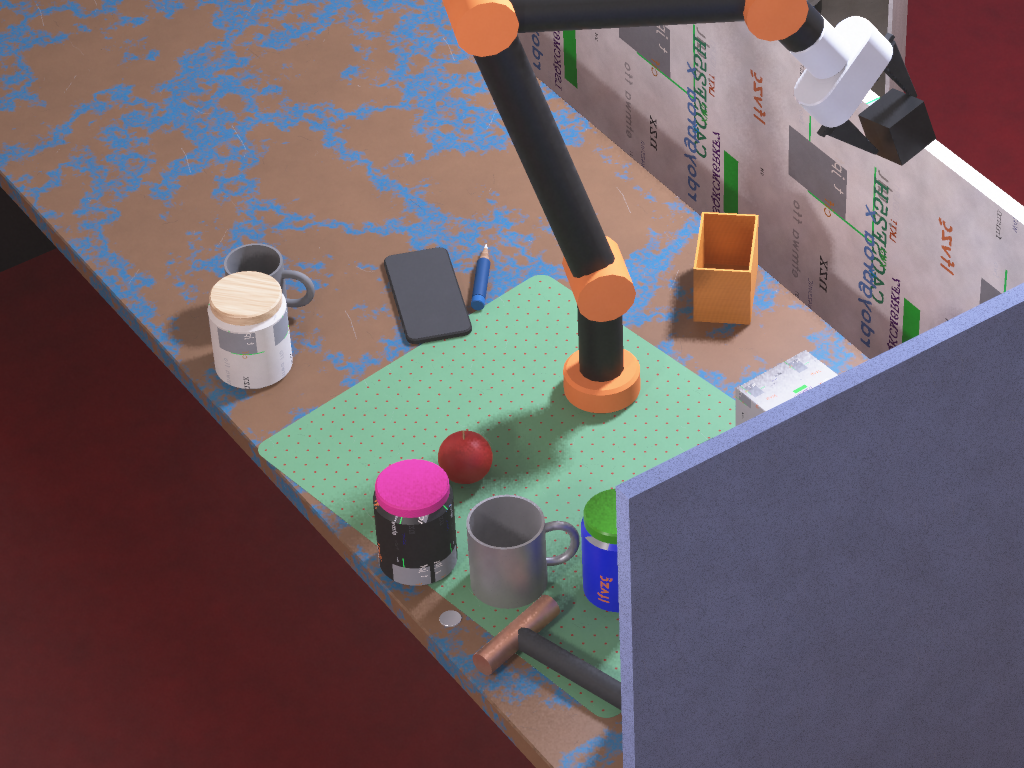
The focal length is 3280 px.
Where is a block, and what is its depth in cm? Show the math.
Location: (897, 126)
Opposite edges: (878, 100), (918, 152)
Size in pixels = √((918 − 878)² + (152 − 100)²) = 66 px
True size ≈ 7.2 cm
Depth = focal length × true size / size in pixels = 3280 × 7.2 / 66 = 357.8 cm
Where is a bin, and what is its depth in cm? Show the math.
Location: (725, 268)
Opposite edges: (722, 322), (728, 213)
Size in pixels = √((728 − 722)² + (322 − 213)²) = 109 px
True size ≈ 13.4 cm
Depth = focal length × true size / size in pixels = 3280 × 13.4 / 109 = 403.2 cm
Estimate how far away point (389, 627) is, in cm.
435.8
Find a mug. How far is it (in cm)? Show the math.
Location: (512, 550)
Opposite edges: (482, 601), (538, 506)
Size in pixels = √((538 − 482)² + (601 − 506)²) = 110 px
True size ≈ 11.8 cm
Depth = focal length × true size / size in pixels = 3280 × 11.8 / 110 = 351.9 cm
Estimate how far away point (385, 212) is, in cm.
398.9
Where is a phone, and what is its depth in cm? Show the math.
Location: (427, 295)
Opposite edges: (396, 305), (458, 286)
Size in pixels = √((458 − 396)² + (305 − 286)²) = 65 px
True size ≈ 7.8 cm
Depth = focal length × true size / size in pixels = 3280 × 7.8 / 65 = 393.6 cm
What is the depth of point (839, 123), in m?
3.493
